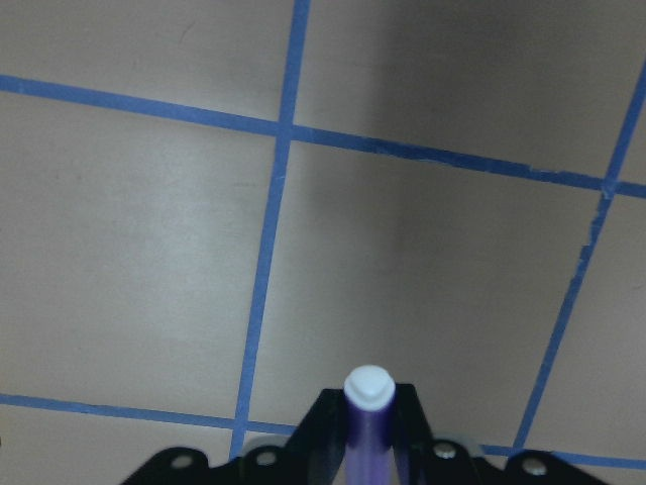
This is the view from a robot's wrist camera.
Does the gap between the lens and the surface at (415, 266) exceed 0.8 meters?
No

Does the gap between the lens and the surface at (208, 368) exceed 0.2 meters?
Yes

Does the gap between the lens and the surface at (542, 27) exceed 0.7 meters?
No

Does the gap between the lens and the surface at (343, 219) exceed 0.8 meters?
No

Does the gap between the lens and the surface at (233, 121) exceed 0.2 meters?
Yes

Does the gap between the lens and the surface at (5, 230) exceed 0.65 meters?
No

